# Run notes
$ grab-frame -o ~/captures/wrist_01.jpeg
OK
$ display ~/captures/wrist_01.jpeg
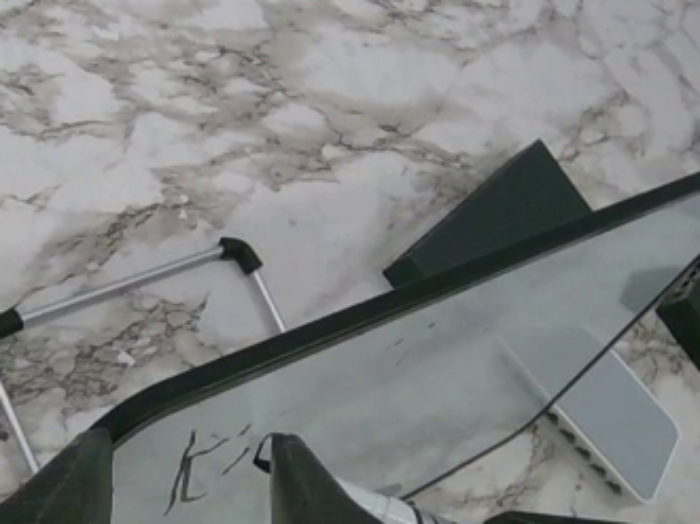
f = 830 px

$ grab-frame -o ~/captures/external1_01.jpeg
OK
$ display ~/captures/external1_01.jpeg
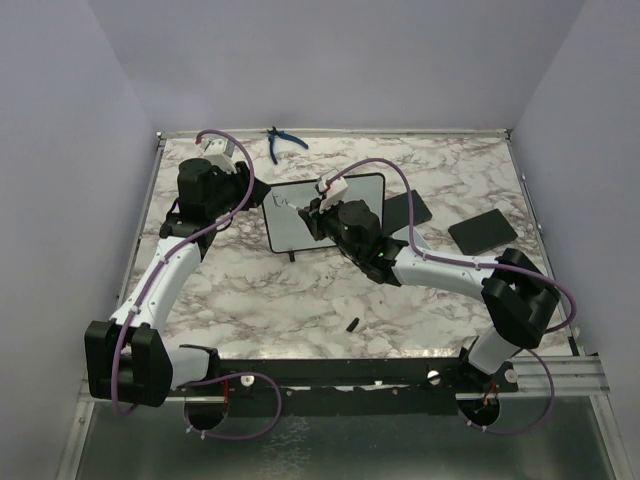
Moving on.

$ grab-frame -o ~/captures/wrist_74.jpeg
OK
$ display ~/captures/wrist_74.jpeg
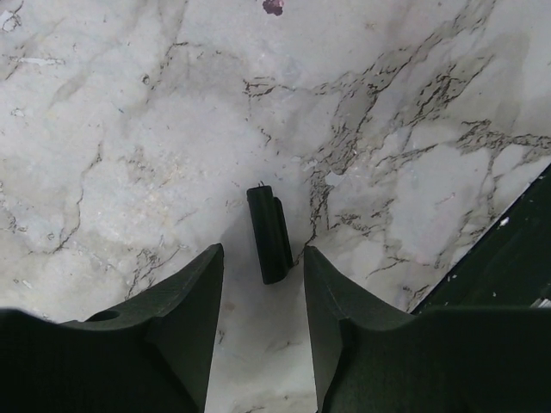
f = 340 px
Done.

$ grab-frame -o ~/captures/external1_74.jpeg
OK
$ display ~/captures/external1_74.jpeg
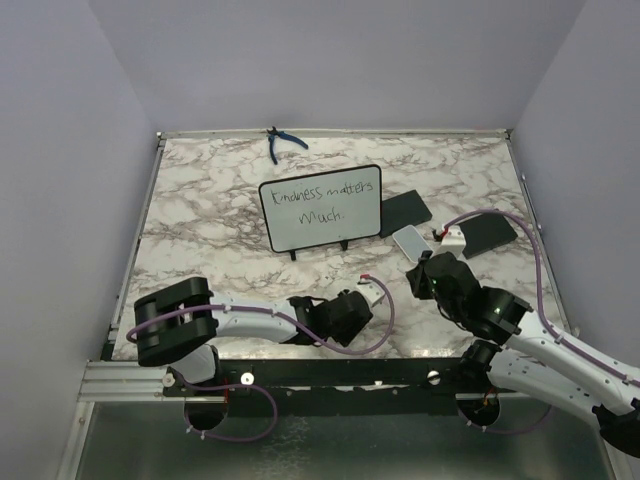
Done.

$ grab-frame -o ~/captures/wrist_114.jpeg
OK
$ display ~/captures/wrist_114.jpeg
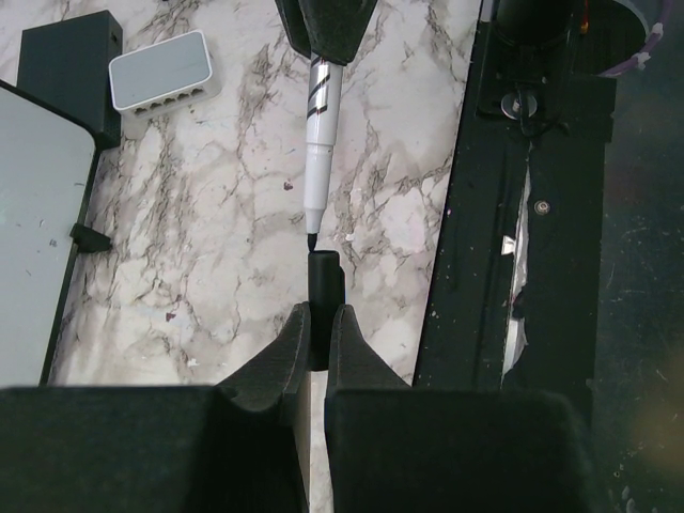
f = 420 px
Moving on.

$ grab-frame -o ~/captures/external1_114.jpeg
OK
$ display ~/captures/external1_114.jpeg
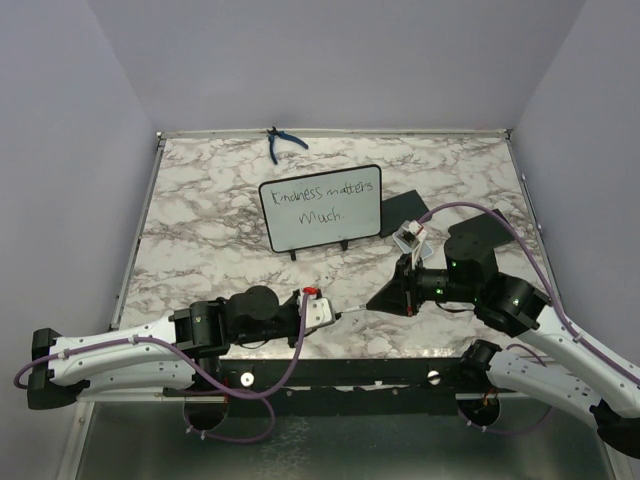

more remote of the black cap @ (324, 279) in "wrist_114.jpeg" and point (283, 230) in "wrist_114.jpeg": point (283, 230) in "wrist_114.jpeg"
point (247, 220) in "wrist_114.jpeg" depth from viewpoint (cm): 37.3
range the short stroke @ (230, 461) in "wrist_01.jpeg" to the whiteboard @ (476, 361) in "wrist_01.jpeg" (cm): 10.8
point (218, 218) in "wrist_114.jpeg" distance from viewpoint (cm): 37.8
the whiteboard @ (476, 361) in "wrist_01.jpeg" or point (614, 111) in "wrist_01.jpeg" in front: whiteboard @ (476, 361) in "wrist_01.jpeg"
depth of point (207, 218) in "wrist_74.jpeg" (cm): 15.0
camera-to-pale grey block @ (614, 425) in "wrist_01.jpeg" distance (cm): 51.5
